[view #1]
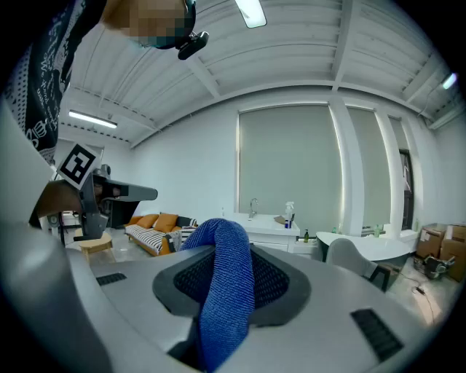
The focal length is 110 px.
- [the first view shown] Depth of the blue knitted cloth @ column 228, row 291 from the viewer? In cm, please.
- 6 centimetres
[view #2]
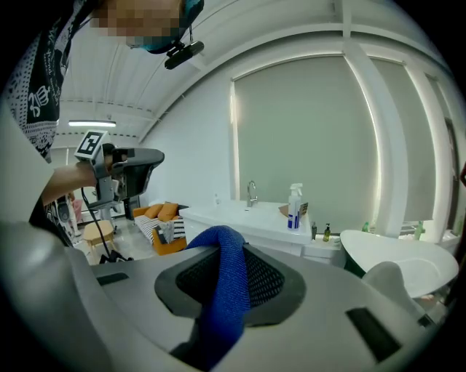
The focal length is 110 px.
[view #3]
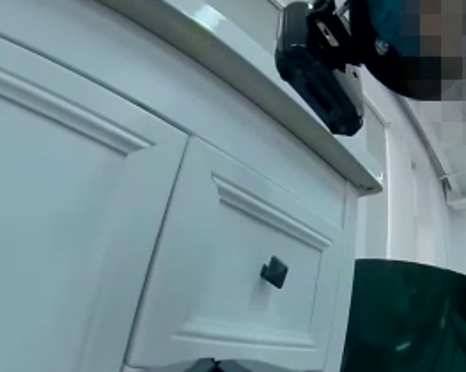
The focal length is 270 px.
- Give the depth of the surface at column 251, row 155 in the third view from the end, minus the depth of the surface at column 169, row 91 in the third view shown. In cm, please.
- 139 centimetres
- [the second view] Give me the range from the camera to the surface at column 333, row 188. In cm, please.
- 80 centimetres
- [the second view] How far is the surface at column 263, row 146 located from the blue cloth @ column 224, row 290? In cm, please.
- 124 centimetres
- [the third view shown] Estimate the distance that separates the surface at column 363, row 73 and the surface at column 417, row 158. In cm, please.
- 142 centimetres
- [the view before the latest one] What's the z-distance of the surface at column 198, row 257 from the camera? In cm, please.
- 7 centimetres
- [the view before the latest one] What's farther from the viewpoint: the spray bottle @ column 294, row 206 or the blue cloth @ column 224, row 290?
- the spray bottle
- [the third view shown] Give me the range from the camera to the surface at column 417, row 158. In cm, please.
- 303 centimetres
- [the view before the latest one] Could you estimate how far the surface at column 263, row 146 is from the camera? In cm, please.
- 112 centimetres
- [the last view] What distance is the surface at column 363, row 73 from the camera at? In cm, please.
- 236 centimetres
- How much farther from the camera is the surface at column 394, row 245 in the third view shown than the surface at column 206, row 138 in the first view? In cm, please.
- 35 centimetres
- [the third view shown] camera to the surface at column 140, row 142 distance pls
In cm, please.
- 24 centimetres
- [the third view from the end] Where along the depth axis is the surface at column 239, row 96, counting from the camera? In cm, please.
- 163 centimetres
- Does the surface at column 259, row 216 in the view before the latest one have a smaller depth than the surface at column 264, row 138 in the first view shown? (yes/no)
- yes
